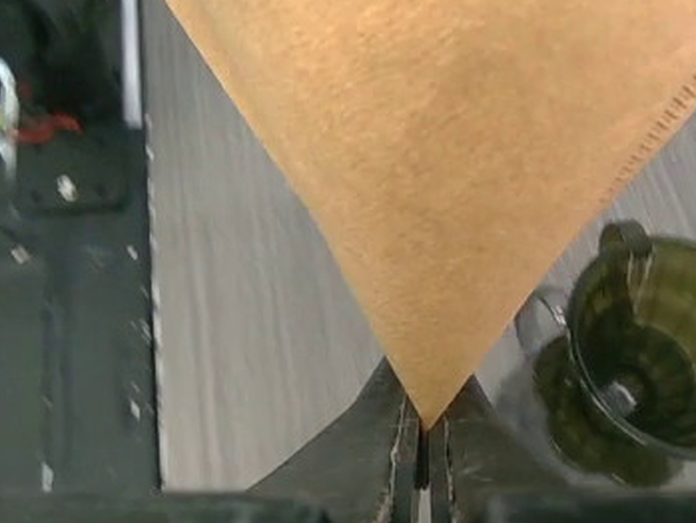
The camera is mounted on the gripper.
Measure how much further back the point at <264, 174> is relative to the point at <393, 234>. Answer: about 0.458 m
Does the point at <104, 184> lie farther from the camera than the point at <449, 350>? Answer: yes
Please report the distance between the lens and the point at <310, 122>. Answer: about 0.097 m
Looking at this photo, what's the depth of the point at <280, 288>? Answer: about 0.516 m
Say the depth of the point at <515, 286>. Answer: about 0.102 m
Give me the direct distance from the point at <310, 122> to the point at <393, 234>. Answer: about 0.017 m
